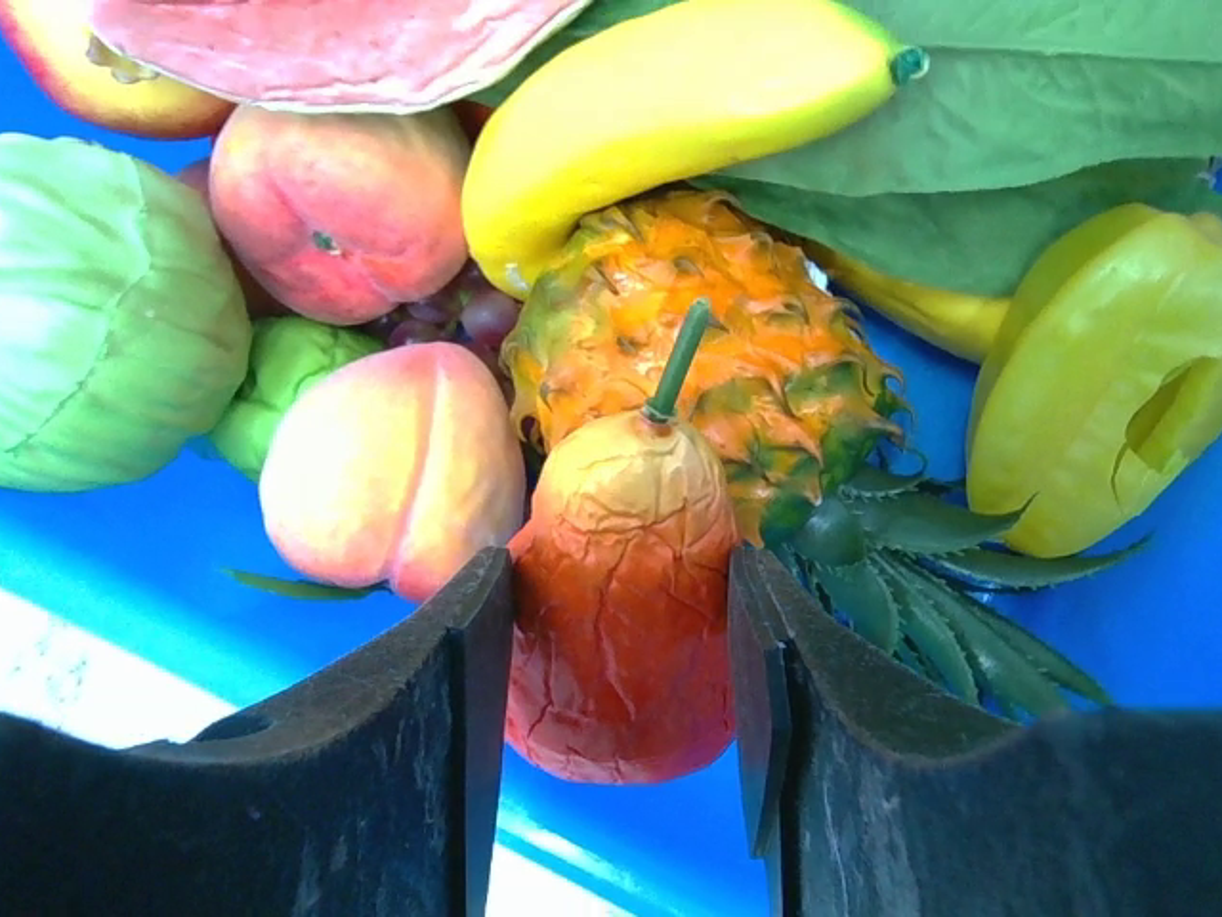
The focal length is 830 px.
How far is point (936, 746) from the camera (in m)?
0.07
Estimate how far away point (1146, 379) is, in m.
0.18
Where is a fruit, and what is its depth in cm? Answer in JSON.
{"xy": [335, 186], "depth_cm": 22.4}
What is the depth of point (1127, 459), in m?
0.19
